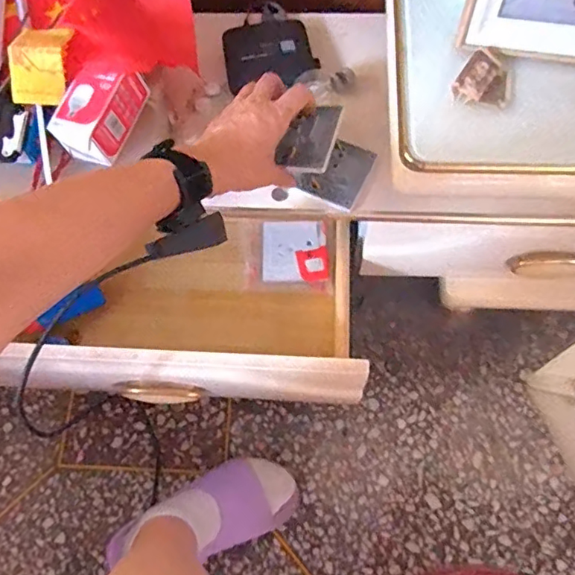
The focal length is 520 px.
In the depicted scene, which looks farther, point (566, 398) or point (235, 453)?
point (235, 453)

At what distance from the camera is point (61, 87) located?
0.539m

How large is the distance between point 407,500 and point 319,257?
0.377m

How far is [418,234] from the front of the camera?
648 millimetres

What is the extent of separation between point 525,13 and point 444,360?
1.675ft

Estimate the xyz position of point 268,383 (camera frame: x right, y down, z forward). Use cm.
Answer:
(-2.2, 10.9, 59.1)

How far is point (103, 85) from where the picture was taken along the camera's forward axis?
53.3cm

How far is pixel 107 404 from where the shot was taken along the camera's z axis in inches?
32.38

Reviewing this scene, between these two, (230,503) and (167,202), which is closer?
(167,202)

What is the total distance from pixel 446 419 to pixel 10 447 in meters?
0.674

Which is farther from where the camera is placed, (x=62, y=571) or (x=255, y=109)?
(x=62, y=571)

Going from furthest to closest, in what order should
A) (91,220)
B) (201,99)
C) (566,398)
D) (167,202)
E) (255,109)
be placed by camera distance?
(201,99) > (255,109) > (167,202) > (91,220) > (566,398)

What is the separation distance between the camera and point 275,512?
28.68 inches

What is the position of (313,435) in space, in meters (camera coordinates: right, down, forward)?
(0.041, 0.227, 0.801)

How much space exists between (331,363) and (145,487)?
40.6cm

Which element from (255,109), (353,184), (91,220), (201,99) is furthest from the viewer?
(201,99)

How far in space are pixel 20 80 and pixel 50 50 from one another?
4.5 cm

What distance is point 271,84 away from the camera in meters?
0.533

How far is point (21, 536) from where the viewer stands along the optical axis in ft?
2.462

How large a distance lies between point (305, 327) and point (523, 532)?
1.403 ft

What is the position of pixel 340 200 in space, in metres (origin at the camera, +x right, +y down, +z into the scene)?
(0.062, -0.101, 0.607)

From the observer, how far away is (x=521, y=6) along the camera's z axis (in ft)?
1.513

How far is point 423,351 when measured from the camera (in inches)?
32.75
